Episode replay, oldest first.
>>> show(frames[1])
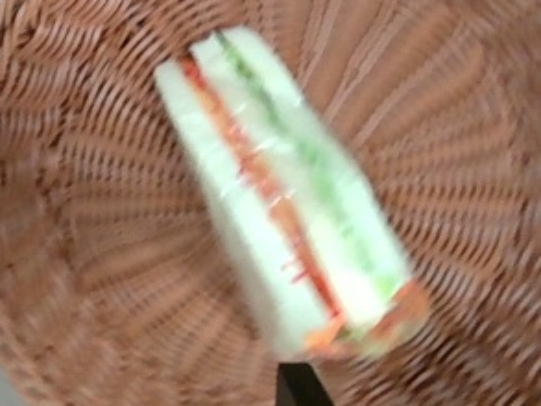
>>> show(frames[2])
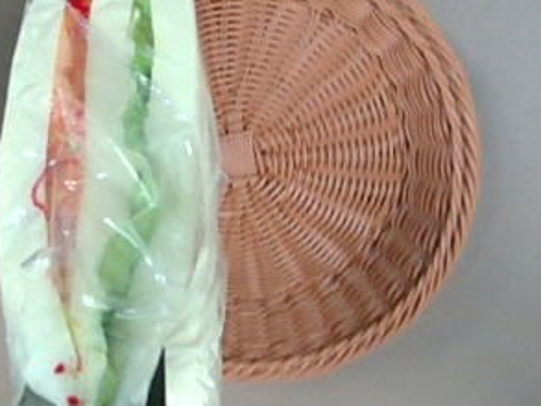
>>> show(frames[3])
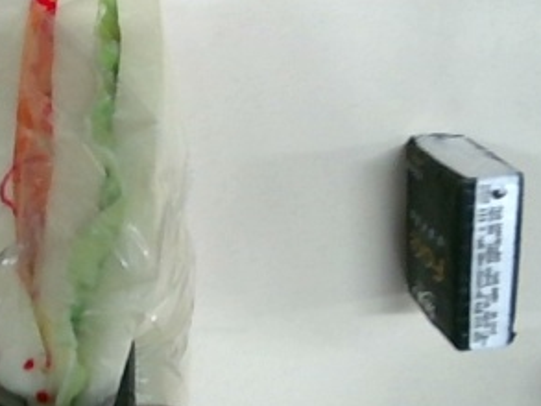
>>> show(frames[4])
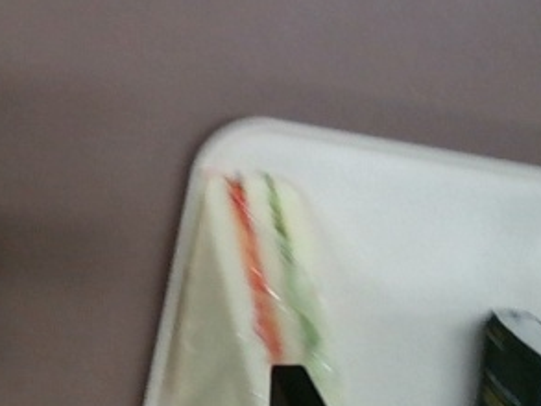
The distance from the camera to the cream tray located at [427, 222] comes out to 39.2cm.
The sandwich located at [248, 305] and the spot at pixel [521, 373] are 13.7cm apart.
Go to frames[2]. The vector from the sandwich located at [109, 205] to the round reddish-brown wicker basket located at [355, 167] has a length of 34.8cm.
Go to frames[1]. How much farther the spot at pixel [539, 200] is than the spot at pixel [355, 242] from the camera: 10.6cm.
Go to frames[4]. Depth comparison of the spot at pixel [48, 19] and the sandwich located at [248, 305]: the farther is the sandwich located at [248, 305].
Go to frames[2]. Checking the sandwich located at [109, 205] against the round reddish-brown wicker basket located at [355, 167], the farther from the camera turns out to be the round reddish-brown wicker basket.
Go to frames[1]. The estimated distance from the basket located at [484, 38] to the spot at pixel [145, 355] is 21.5cm.
